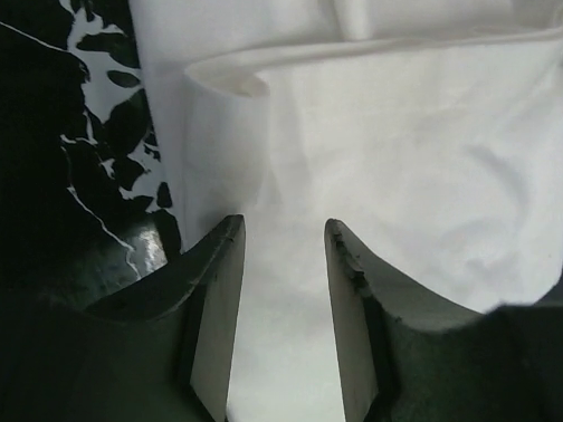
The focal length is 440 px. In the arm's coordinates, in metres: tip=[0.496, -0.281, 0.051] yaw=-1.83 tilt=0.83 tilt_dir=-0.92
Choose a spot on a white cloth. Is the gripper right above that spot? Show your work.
White cloth: pixel (436, 135)
Going straight down, the gripper lands at: (256, 213)
Gap right in the picture ≈ 0.089 m
Gap up in the picture ≈ 0.024 m
Picture right, in the arm's axes = (cos(yaw), sin(yaw)) = (cos(-1.83), sin(-1.83)) = (-0.256, -0.967)
Picture up, in the arm's axes = (-sin(yaw), cos(yaw)) = (0.967, -0.256)
Move = gap right * picture right + gap up * picture up = 0.089 * (-0.256, -0.967) + 0.024 * (0.967, -0.256) = (0.000, -0.092) m
New position = tip + move = (0.496, -0.281) + (0.000, -0.092) = (0.496, -0.373) m
Length of the move = sqrt(0.000^2 + (-0.092)^2) = 0.092 m
Lined up (within 0.02 m)? 0.092 >= 0.02, so no
